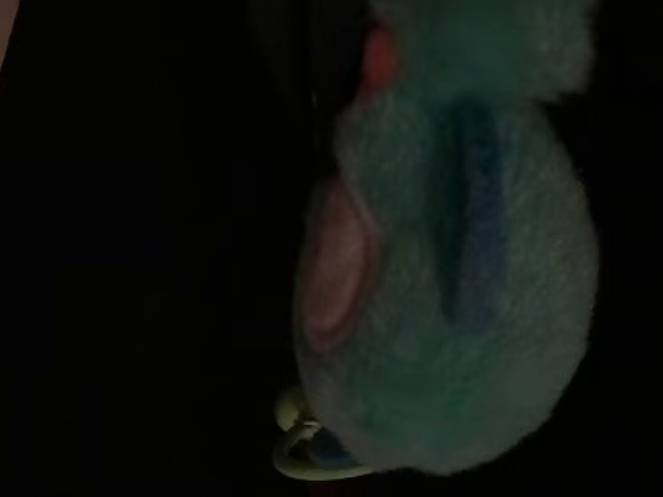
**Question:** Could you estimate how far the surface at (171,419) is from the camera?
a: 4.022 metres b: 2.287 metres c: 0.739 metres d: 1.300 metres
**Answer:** c: 0.739 metres

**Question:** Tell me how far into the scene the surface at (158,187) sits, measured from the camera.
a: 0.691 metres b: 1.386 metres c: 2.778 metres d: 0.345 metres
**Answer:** a: 0.691 metres

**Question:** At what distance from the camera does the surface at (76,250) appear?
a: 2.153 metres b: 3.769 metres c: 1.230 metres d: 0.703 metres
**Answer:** d: 0.703 metres

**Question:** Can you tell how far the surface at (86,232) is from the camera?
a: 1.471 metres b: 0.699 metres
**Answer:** b: 0.699 metres

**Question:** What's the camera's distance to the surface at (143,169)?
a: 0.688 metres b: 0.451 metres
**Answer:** a: 0.688 metres

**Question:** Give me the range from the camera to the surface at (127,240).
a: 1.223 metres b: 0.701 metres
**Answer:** b: 0.701 metres

